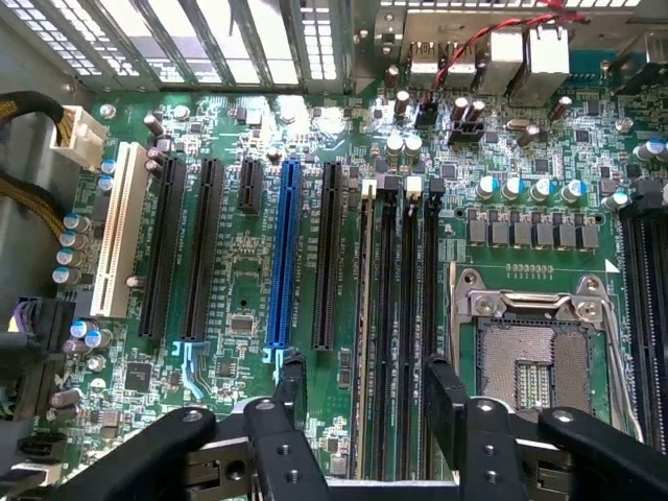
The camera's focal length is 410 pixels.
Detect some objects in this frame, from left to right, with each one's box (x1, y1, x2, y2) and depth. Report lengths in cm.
white power connector: [11, 461, 63, 486], 18.3 cm
green computer motherboard: [40, 53, 667, 479], 19.9 cm
white power connector: [50, 105, 108, 172], 20.3 cm

